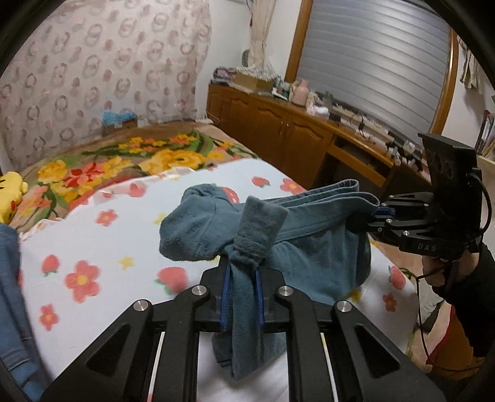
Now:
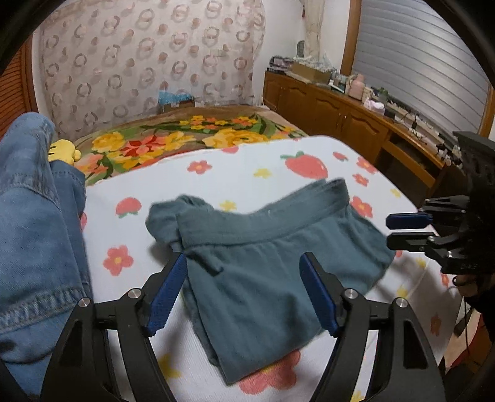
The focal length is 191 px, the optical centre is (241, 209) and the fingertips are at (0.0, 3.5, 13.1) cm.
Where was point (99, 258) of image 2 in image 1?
[35, 315]
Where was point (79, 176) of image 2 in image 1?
[14, 234]
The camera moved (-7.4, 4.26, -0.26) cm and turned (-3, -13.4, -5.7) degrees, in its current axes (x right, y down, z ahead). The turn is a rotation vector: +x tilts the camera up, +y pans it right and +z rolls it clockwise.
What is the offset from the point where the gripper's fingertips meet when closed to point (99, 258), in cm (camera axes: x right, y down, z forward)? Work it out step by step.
In image 1: (35, 315)
Lens distortion: too large to triangulate
Estimated depth ≈ 15.0 cm
Right of the camera ≈ -14.5 cm
Down from the camera ≈ 5.0 cm
From the fingertips = (right, down, depth) − fingertips = (-14.5, 5.0, 15.0) − (0.0, 3.5, 13.1) = (-14.5, 1.5, 1.9) cm
If I closed now, would that point be between the fingertips? no
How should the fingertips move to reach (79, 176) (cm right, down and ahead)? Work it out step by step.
In image 1: (14, 234)
Lens distortion: too large to triangulate
Estimated depth ≈ 19.8 cm
Right of the camera ≈ -23.3 cm
Down from the camera ≈ -4.8 cm
From the fingertips = (right, down, depth) − fingertips = (-23.3, -4.8, 19.8) − (0.0, 3.5, 13.1) = (-23.3, -8.3, 6.7) cm
If I closed now, would that point be between the fingertips? no
